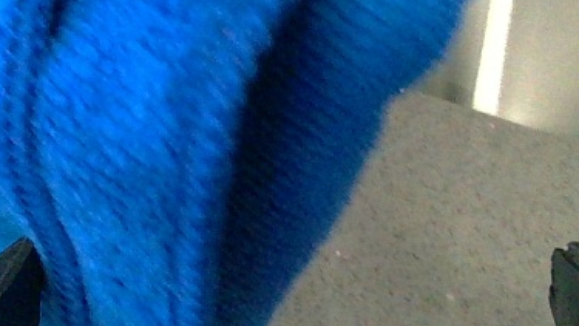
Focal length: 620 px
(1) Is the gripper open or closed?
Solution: It is open.
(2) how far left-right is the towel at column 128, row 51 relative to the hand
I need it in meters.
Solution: 0.021 meters to the left
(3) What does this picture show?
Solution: A fuzzy blue cloth fills the left side of the view, over a speckled grey-brown surface with something shiny and metallic-looking at the top right.
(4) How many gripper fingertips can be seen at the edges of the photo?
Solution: Two gripper fingertips can be seen.
